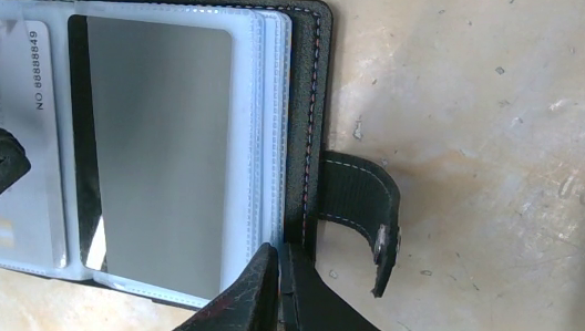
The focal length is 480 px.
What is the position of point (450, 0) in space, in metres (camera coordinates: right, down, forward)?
(0.041, -0.042, 0.124)

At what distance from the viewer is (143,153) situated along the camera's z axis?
0.15m

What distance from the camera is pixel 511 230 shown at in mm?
132

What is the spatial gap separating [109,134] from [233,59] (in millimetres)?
50

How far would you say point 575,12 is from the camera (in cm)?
11.6

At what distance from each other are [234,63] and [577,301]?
117 millimetres

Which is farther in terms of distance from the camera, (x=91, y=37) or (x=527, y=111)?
(x=91, y=37)

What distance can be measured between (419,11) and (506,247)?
69mm

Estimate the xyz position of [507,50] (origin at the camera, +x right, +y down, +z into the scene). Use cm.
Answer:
(5.5, -2.9, 12.2)

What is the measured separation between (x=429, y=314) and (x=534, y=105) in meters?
0.07

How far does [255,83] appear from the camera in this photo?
13.5cm

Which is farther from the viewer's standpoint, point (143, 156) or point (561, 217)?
point (143, 156)

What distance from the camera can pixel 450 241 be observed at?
5.43 inches

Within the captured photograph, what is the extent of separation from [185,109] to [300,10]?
0.144ft

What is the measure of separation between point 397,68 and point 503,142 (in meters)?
0.04

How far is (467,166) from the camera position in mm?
132

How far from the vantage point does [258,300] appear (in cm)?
9.8

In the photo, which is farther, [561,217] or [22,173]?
[22,173]

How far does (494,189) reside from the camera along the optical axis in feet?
0.43

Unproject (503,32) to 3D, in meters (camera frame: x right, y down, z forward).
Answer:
(0.053, -0.034, 0.122)

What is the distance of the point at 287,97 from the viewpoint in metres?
0.14
